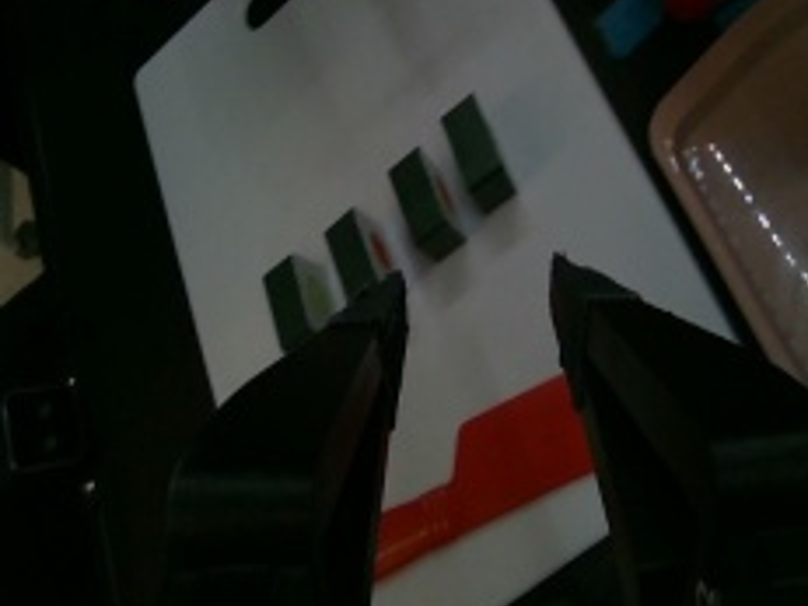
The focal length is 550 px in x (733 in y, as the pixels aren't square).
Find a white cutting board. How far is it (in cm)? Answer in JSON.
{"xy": [264, 138], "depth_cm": 37.8}
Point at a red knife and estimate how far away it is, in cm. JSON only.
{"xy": [533, 443], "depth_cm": 28.5}
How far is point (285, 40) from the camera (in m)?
0.389
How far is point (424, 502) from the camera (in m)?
0.296
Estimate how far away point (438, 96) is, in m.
0.342
